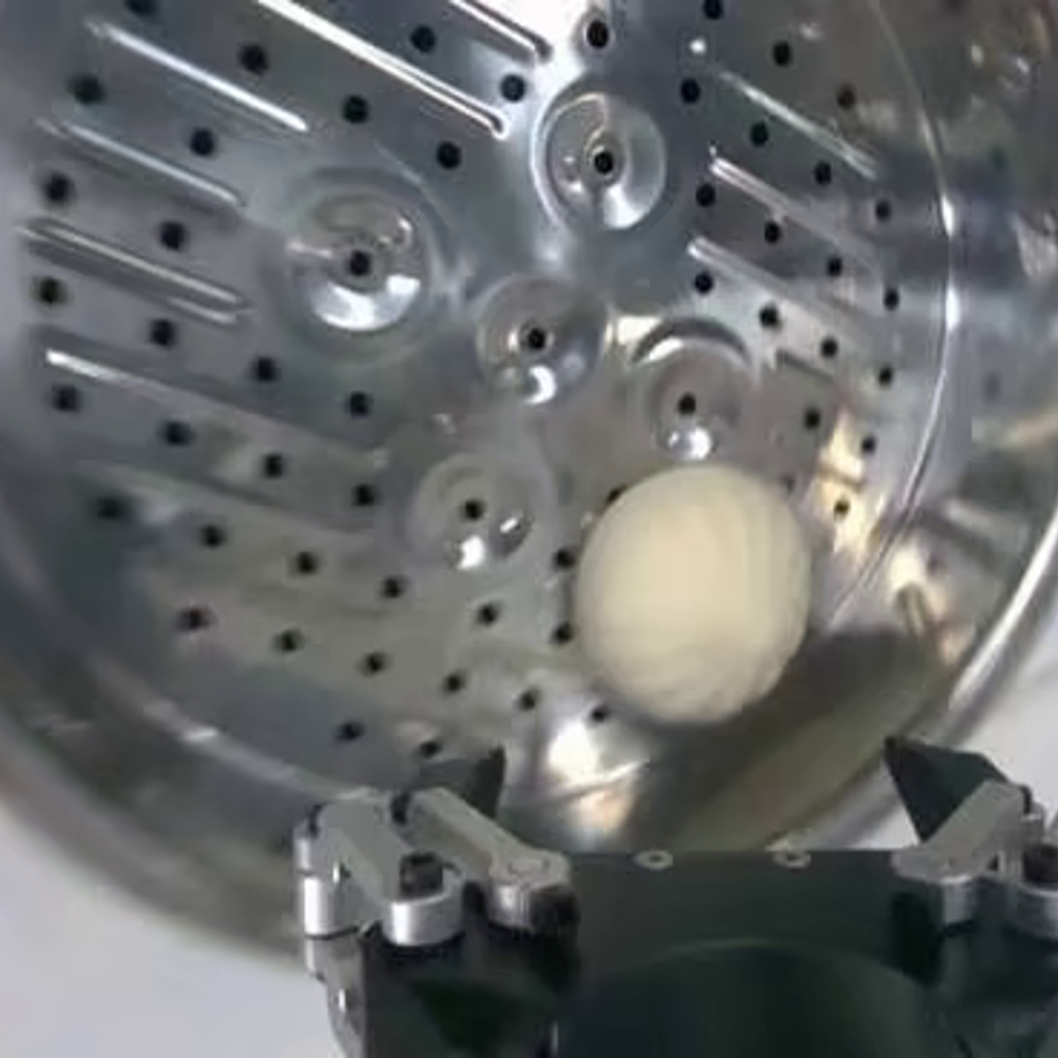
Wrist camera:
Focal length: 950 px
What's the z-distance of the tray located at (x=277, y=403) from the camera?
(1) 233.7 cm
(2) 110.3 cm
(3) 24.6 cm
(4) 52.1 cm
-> 3
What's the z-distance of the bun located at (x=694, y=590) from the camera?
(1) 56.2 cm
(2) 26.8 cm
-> 2
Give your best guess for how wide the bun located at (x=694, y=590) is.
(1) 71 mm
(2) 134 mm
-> 1
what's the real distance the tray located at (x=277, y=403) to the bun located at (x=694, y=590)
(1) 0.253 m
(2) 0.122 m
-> 2
